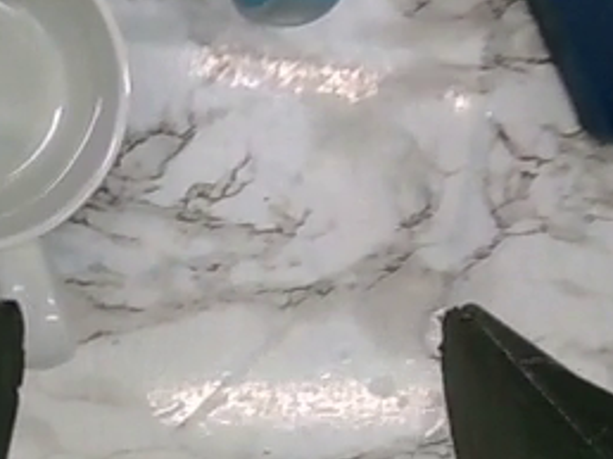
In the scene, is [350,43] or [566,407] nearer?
[566,407]

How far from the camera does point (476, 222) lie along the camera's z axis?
38.9 cm

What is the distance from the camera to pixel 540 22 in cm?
38.5

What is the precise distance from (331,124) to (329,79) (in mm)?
17

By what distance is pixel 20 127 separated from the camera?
31.8 cm

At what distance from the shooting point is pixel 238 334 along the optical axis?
35.8 centimetres

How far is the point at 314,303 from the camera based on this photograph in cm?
36.8

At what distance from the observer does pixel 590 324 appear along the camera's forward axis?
41.5cm

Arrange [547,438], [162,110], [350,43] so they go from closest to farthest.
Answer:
[547,438] → [162,110] → [350,43]

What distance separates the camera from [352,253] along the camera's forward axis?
0.371m

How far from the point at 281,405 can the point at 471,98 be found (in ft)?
0.477

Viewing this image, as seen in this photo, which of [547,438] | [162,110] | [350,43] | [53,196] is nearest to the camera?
[547,438]

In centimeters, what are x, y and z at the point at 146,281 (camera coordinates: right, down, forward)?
(-5.9, 1.9, 34.3)

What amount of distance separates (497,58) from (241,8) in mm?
129

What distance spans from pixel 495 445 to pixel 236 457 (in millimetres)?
257

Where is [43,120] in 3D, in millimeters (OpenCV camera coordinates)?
(-92, -38, 320)

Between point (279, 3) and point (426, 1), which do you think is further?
point (426, 1)

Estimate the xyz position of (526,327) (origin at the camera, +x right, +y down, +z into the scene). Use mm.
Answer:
(94, 42, 404)

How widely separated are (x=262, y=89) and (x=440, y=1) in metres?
0.083

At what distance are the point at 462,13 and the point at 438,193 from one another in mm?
73

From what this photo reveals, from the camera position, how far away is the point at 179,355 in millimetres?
351

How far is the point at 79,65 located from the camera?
12.39 inches

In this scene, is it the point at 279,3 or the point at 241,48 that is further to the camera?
the point at 241,48
